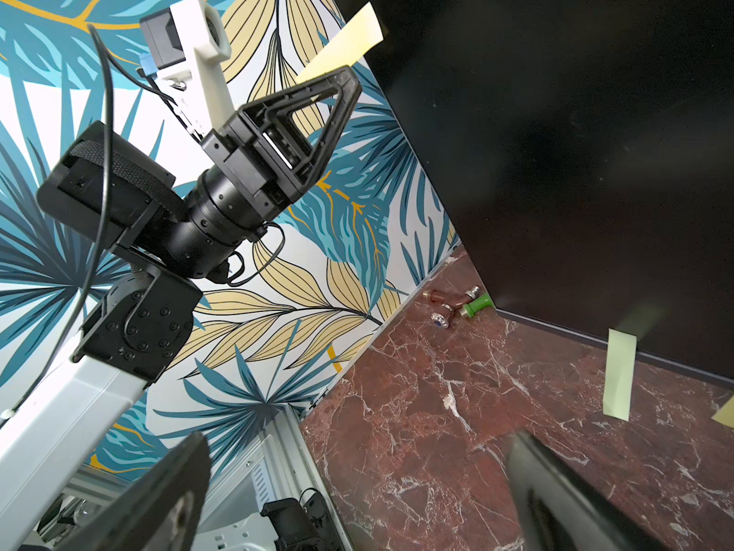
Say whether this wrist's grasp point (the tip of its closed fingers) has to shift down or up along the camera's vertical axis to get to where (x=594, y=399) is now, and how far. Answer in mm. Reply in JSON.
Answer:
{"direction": "down", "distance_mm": 109}

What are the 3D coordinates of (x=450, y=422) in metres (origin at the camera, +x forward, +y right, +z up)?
(0.516, 0.136, -0.224)

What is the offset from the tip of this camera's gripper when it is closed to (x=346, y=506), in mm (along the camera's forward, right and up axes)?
(421, -33, -307)

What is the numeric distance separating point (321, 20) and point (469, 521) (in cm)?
74.4

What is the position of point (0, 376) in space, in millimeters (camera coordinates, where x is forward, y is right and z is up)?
(445, -549, -141)

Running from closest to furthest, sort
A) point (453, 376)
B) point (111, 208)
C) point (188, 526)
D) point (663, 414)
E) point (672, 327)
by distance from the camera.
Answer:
point (188, 526), point (111, 208), point (672, 327), point (663, 414), point (453, 376)

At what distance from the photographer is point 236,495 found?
2.098 ft

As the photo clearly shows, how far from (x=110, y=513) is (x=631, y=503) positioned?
0.500 metres

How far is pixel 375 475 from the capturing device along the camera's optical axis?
1.722 feet

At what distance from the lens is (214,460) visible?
67.4cm

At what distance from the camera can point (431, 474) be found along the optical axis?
48.3cm

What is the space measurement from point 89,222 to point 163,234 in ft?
0.154

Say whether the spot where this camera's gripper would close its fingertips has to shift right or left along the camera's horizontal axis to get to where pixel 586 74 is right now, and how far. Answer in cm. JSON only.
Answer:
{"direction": "right", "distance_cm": 10.5}

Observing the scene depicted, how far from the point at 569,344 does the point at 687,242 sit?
14.33 inches

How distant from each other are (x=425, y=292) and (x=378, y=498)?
372 mm

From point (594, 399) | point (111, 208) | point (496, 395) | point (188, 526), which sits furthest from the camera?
point (496, 395)

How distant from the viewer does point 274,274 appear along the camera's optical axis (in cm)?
60.9

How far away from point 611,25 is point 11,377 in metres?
0.756

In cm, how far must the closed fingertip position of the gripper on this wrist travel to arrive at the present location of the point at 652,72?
18.2

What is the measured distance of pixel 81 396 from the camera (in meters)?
0.215

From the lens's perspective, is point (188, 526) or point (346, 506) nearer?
point (188, 526)

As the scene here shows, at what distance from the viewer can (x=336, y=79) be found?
21.0cm

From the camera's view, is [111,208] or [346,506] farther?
[346,506]

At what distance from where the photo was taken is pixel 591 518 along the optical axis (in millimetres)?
66

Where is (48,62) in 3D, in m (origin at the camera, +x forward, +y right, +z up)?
(0.372, -0.402, 0.251)

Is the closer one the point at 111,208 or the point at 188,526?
the point at 188,526

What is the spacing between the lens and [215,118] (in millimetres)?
222
